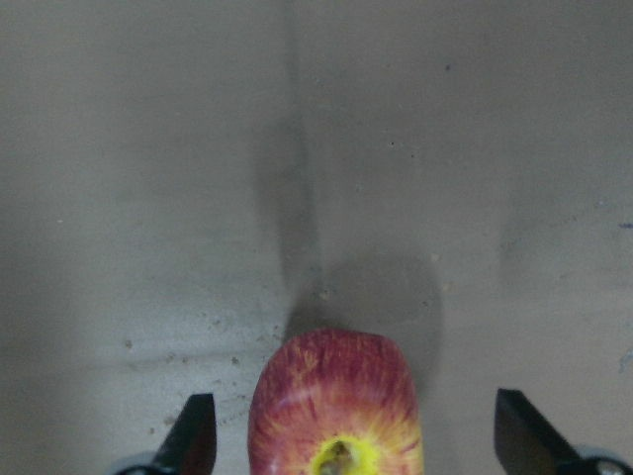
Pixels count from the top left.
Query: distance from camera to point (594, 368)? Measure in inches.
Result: In this image, the depth of point (594, 368) is roughly 7.9 in.
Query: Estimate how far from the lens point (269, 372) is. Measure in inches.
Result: From the lens, point (269, 372) is about 6.1 in away.
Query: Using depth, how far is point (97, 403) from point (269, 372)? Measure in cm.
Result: Between point (97, 403) and point (269, 372), the distance is 9.9 cm.
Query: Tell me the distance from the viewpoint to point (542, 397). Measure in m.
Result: In this image, the depth of point (542, 397) is roughly 0.204 m.
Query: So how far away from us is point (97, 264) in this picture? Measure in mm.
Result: In camera coordinates, point (97, 264) has a depth of 195 mm.
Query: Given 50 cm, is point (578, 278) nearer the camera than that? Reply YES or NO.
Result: YES.
